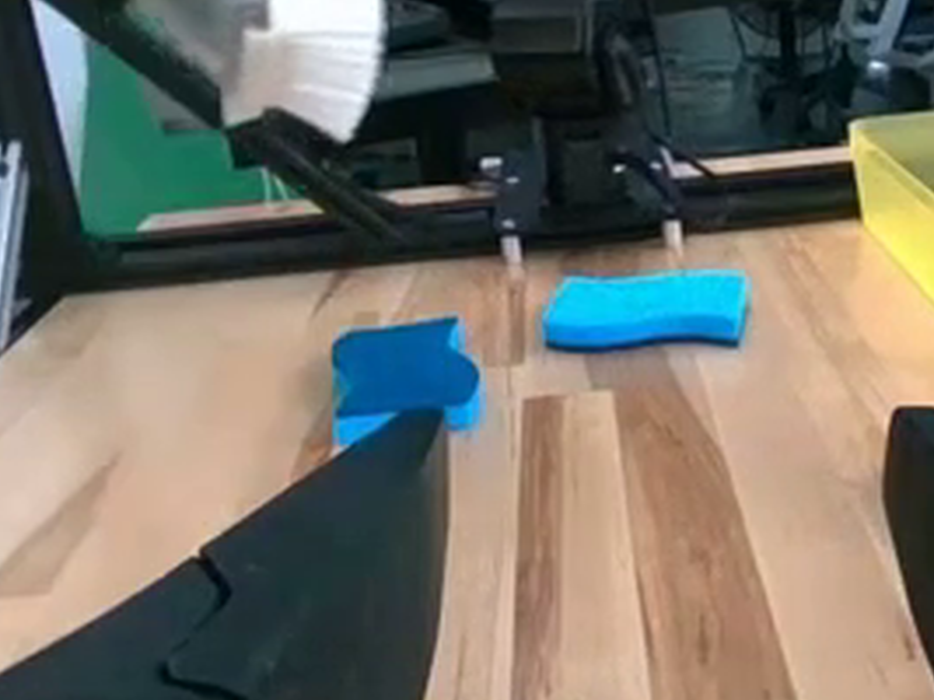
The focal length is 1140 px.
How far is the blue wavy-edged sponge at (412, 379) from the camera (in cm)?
55.4
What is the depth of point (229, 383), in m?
0.608
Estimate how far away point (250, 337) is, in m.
0.672
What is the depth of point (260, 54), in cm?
36.8
